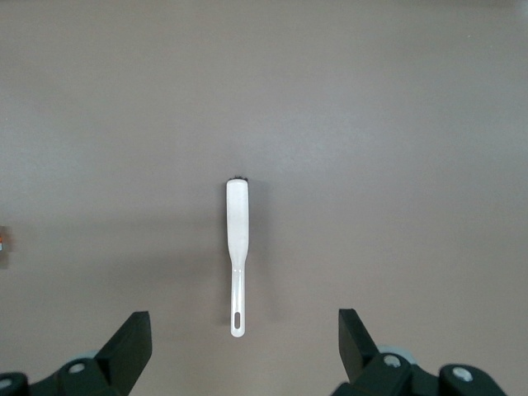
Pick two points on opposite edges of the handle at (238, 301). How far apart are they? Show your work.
Physical span ~ 11.6 cm
Endpoints: (238, 270), (238, 337)
Span in the image = 337 - 270 = 67 px
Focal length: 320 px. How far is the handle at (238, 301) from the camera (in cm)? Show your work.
Distance = focal length * physical span / span in the image = 320 * 11.6 / 67 = 55.4 cm
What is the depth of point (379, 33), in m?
0.60
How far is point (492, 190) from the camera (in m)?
0.63
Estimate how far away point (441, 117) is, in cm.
61.5
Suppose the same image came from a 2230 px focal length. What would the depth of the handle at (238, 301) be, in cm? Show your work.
Distance = focal length * physical span / span in the image = 2230 * 11.6 / 67 = 386.1 cm
